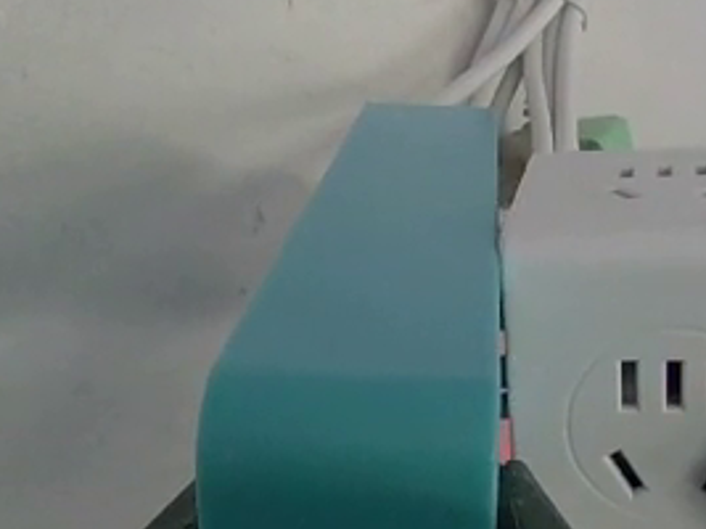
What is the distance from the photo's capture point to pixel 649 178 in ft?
0.527

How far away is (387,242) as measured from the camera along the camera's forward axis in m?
0.146

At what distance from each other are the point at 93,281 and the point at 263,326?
0.142 metres

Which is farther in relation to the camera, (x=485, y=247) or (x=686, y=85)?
(x=686, y=85)

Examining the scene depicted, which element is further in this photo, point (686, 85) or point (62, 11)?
point (686, 85)

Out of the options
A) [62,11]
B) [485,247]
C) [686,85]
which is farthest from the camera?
[686,85]

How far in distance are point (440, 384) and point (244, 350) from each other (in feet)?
0.072

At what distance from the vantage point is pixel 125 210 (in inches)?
10.19

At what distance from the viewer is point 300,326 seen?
0.119 m

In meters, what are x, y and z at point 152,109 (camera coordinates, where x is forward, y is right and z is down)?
(0.265, -0.050, -0.039)

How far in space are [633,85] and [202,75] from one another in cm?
26.8

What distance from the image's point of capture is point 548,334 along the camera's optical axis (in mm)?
146

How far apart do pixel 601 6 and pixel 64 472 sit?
32.0 centimetres

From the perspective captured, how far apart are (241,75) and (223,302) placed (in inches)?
2.47

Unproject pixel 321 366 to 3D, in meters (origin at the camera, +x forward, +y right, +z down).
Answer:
(0.109, -0.003, 0.011)

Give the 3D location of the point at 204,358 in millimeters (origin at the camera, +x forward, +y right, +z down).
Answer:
(278, -39, 25)

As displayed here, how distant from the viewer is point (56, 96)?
24.3 centimetres

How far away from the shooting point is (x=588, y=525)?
0.502 ft

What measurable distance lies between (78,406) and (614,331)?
0.485 ft

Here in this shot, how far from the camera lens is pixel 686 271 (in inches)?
5.40

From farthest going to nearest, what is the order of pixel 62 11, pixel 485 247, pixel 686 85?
pixel 686 85 > pixel 62 11 > pixel 485 247

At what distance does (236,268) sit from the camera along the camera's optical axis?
11.33 inches

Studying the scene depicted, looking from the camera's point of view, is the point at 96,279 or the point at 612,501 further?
the point at 96,279
